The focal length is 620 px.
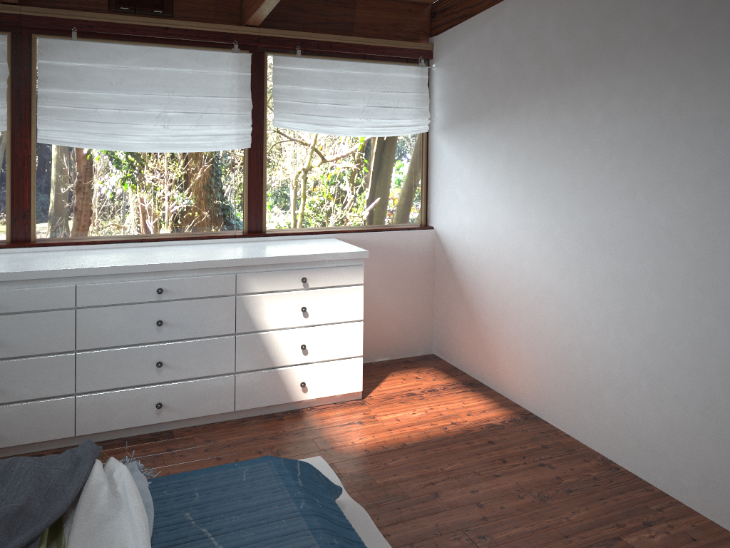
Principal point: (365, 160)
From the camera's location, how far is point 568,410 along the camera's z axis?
3.24 m

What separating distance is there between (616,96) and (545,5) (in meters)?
0.75

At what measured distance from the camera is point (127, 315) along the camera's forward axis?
311 centimetres

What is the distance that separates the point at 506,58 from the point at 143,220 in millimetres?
2417

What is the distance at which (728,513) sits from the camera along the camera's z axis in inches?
95.7

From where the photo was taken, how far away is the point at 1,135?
11.5 ft

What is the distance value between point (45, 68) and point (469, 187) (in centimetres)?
265

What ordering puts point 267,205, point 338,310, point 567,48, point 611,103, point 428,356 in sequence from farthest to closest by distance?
point 428,356 → point 267,205 → point 338,310 → point 567,48 → point 611,103

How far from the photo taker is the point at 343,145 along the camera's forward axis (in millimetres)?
4340

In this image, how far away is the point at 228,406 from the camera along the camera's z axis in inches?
131

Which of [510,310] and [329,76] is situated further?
[329,76]

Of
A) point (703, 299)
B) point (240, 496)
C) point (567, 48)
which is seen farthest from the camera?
point (567, 48)

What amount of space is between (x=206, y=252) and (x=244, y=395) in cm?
80

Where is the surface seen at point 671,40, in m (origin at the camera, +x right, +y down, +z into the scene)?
(1.32, -0.52, 2.68)

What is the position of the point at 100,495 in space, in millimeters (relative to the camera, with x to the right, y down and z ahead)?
(-822, 1038, 1932)

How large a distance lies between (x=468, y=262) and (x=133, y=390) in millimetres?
2147

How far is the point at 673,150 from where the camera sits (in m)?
2.67

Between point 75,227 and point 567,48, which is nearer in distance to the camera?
point 567,48

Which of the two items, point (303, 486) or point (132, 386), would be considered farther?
point (132, 386)

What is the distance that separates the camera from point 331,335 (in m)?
3.56

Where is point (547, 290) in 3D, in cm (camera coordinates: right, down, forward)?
(100, 70, 339)

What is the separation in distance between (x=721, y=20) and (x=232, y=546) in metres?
2.55

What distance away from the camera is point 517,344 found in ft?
11.9
